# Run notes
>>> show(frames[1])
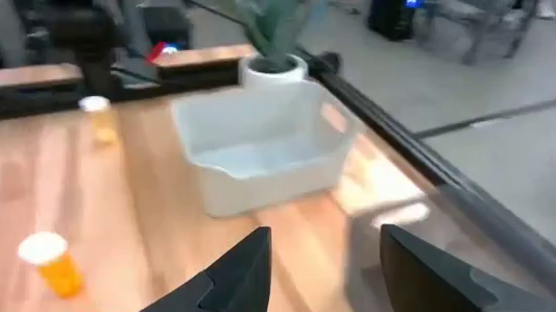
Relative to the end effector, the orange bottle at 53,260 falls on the left.
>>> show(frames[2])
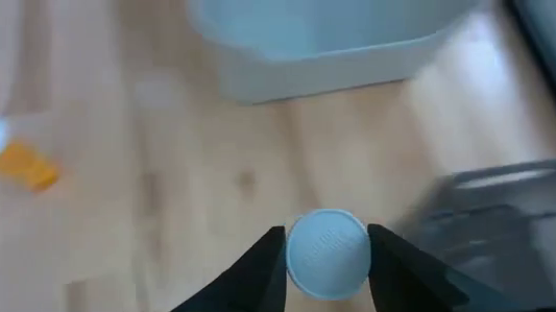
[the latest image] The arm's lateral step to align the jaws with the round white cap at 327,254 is 0.003 meters left.
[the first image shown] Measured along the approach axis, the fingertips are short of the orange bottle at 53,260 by 0.125 meters.
